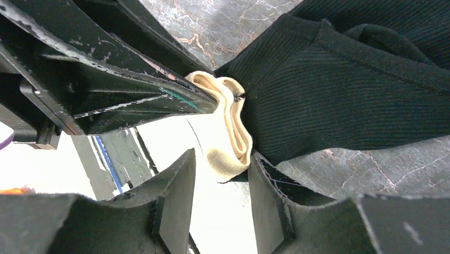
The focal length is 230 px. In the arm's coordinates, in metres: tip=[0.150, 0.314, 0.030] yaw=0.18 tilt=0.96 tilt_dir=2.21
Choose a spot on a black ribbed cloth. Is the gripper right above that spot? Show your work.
Black ribbed cloth: at (341, 72)
Going straight down, the gripper lands at: (221, 153)
Offset right in the image ~ 0.069 m
Offset up in the image ~ 0.044 m
Image right, in the arm's axes = (cos(yaw), sin(yaw)) = (cos(0.18), sin(0.18)) = (0.984, 0.179)
Image up, in the arm's axes = (-sin(yaw), cos(yaw)) = (-0.179, 0.984)
Move = offset right * image right + offset up * image up = 0.069 * (0.984, 0.179) + 0.044 * (-0.179, 0.984) = (0.060, 0.056) m
New position = tip + move = (0.150, 0.314) + (0.060, 0.056) = (0.210, 0.370) m
Distance to move = sqrt(0.060**2 + 0.056**2) = 0.082 m
Lined up (within 0.02 m)? 0.082 >= 0.02, so no
